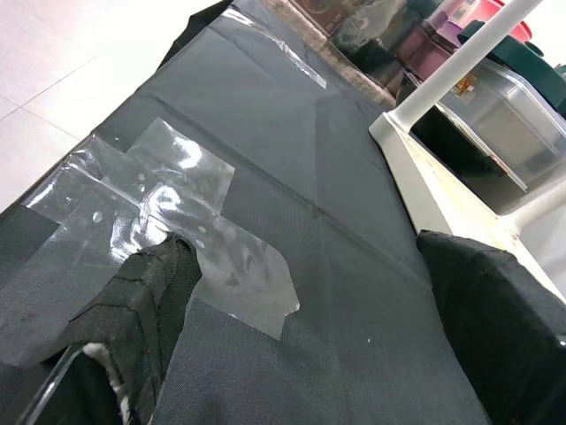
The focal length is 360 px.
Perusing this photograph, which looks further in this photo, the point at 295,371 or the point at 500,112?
the point at 500,112

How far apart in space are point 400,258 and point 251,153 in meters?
0.160

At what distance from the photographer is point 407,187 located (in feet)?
1.475

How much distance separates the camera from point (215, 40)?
0.391 metres

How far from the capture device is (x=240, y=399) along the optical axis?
144 millimetres

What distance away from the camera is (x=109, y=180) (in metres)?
0.171

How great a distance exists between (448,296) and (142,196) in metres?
0.146

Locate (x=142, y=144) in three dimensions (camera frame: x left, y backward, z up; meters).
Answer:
(0.081, -0.204, 0.040)

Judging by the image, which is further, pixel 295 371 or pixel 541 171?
pixel 541 171

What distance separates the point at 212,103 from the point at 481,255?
0.249 meters

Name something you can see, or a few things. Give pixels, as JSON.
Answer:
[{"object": "clear plastic bag", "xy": [185, 203]}]

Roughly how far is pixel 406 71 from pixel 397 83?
0.149 ft

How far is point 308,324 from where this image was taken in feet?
0.644

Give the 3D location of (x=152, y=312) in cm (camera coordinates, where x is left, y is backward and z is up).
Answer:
(2.7, -7.2, -2.0)

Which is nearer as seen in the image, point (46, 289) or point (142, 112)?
point (46, 289)

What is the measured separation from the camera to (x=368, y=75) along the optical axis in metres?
1.130

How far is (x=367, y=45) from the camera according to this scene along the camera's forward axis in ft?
3.459

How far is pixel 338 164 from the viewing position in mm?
374
